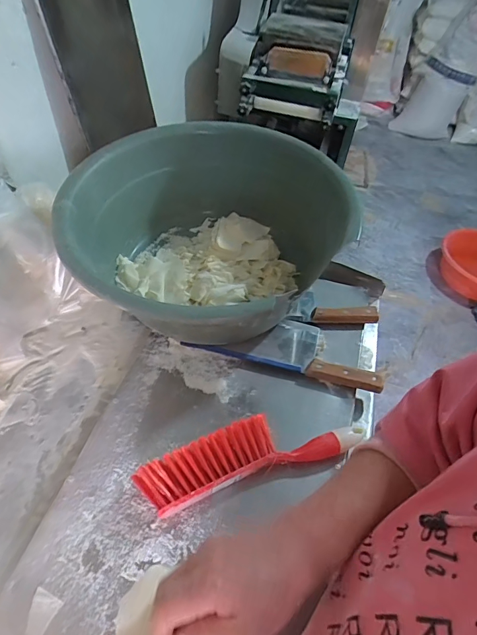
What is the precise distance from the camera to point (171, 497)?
1.565 feet

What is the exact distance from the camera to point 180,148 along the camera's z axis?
752 millimetres

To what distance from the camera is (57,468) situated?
0.546m

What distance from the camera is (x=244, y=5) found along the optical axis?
217.2 cm

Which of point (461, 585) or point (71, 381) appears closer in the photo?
point (461, 585)

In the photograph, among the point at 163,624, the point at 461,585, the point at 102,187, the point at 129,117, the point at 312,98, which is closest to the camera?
the point at 461,585

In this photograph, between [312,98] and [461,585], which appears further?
[312,98]

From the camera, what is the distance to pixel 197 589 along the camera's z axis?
0.270 meters

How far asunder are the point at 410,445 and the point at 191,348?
15.42 inches

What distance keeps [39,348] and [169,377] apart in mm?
238

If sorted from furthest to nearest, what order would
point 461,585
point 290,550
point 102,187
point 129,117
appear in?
point 129,117
point 102,187
point 290,550
point 461,585

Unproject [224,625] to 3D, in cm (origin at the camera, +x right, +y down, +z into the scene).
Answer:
(-1.0, 21.0, 26.9)

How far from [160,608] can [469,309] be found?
7.256ft

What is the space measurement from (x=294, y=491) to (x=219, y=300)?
310 millimetres

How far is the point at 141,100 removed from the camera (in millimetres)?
1357

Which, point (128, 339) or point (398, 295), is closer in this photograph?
point (128, 339)

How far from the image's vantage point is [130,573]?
1.486 feet

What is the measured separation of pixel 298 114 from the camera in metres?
1.812

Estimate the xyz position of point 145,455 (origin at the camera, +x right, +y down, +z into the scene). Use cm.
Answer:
(-12.9, 19.0, 54.2)

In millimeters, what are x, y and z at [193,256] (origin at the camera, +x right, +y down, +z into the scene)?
(-85, -116, 750)

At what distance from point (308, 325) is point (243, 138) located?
0.363 metres

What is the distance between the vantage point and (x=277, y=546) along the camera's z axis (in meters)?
0.296

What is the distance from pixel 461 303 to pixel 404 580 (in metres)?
2.143
